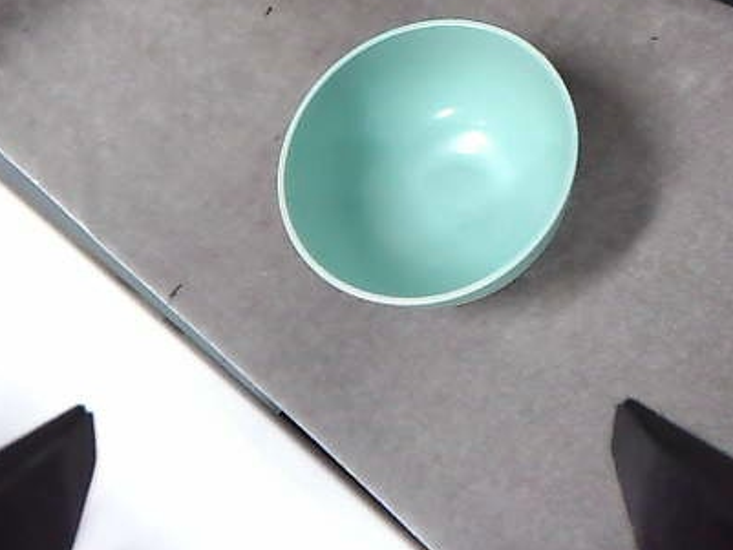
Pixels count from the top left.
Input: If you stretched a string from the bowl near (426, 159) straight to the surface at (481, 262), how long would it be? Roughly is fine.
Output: 56 millimetres
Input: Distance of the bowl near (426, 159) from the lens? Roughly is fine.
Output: 368 millimetres
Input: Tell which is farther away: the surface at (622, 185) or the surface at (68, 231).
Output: The surface at (68, 231)
